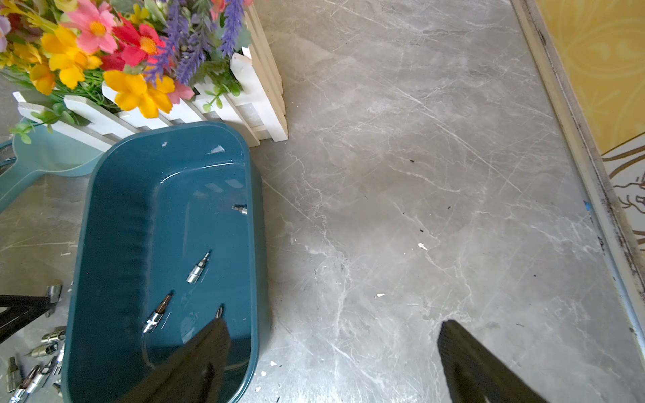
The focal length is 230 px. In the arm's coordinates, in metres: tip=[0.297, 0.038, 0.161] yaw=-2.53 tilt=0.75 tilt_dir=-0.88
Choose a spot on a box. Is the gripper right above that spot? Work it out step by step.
Box: at (256, 244)
Where the gripper would land: (342, 296)
Error right in the picture ≈ -0.075 m
Error up in the picture ≈ 0.045 m
Picture right, in the arm's axes = (cos(yaw), sin(yaw)) = (cos(-2.53), sin(-2.53)) = (-0.819, -0.574)
Picture up, in the arm's axes = (-sin(yaw), cos(yaw)) = (0.574, -0.819)
Move = error right × picture right + error up × picture up = -0.075 × (-0.819, -0.574) + 0.045 × (0.574, -0.819) = (0.087, 0.006) m
Goal = tip + move = (0.297, 0.038) + (0.087, 0.006) = (0.384, 0.044) m
Length of the move = √(0.087² + 0.006²) = 0.087 m
Lined up (within 0.02 m)? 0.087 ≥ 0.02, so no
